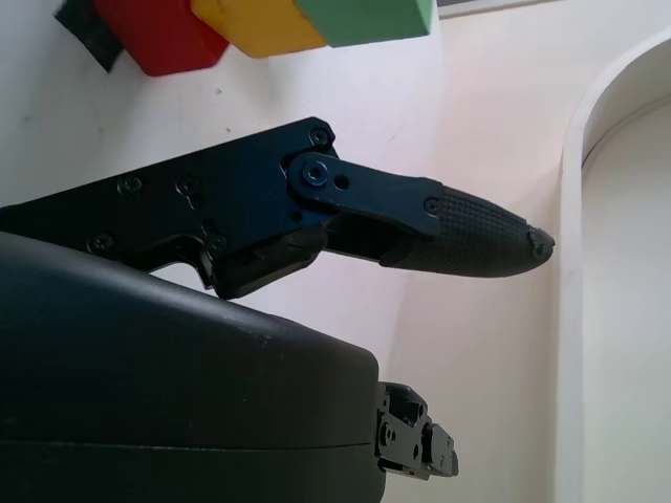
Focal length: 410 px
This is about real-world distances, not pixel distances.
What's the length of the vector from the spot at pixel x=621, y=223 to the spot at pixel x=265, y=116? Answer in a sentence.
Going straight from the spot at pixel x=621, y=223 to the spot at pixel x=265, y=116 covers 32.9 inches.
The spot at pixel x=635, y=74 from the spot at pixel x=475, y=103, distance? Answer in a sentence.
Taking depth into account, the spot at pixel x=635, y=74 and the spot at pixel x=475, y=103 are 13.6 inches apart.
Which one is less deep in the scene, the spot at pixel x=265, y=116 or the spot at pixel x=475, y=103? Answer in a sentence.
Of the spot at pixel x=265, y=116 and the spot at pixel x=475, y=103, nearest the camera position is the spot at pixel x=265, y=116.
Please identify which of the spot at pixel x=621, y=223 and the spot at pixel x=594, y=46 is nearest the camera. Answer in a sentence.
Depth-wise, of the spot at pixel x=621, y=223 and the spot at pixel x=594, y=46, the nearer is the spot at pixel x=621, y=223.
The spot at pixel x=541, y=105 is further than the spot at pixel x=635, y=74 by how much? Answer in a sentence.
The depth gap between the spot at pixel x=635, y=74 and the farther spot at pixel x=541, y=105 is 6.4 inches.
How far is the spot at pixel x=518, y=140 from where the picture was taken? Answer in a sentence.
The camera sees the spot at pixel x=518, y=140 at a depth of 39.5 inches.
